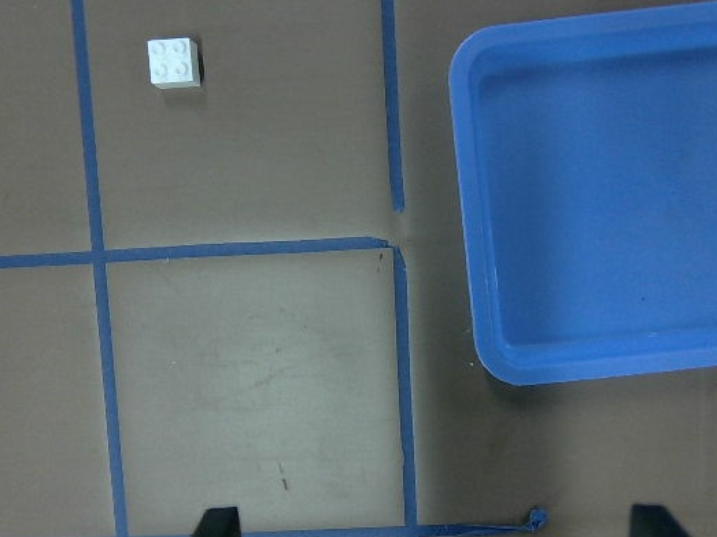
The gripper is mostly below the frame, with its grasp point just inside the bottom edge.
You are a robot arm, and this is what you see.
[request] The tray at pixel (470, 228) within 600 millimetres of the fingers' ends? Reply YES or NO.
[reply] YES
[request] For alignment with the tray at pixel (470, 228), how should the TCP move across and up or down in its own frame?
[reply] 48 millimetres to the right, then 66 millimetres up
